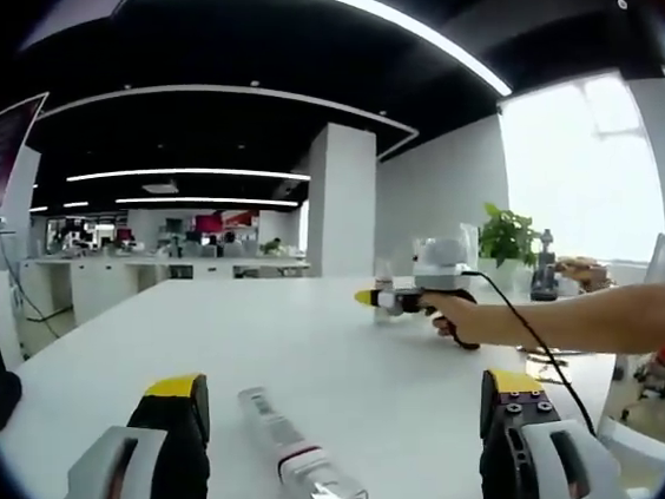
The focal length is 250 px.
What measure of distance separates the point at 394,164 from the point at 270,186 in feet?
9.018

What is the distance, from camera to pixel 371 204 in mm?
3110

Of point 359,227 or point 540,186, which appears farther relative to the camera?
point 359,227

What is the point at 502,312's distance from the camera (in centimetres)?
24.3

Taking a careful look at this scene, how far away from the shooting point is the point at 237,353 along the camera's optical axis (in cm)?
28.6

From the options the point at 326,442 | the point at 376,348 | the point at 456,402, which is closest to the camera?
the point at 326,442

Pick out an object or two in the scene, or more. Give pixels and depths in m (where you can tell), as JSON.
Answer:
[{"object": "white table", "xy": [243, 342], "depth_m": 0.326}, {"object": "white bottle", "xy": [296, 451], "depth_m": 0.099}, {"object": "dark bottle", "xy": [545, 275], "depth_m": 0.650}, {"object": "green potted plant", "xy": [506, 236], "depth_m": 0.830}, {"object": "cable", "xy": [540, 342]}]

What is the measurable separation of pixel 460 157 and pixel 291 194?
11.671 feet

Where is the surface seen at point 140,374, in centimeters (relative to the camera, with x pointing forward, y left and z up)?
(18.4, 20.9, -13.1)

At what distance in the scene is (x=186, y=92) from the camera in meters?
2.131

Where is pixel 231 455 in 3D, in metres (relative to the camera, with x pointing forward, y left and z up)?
(0.112, 0.068, -0.134)

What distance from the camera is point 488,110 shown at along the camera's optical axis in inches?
81.45

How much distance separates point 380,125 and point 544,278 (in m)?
2.998

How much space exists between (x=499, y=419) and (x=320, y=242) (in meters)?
2.934

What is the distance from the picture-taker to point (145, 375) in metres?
0.185

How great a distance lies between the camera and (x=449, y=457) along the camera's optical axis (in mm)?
109

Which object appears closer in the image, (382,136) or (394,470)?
(394,470)

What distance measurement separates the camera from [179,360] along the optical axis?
23.9cm
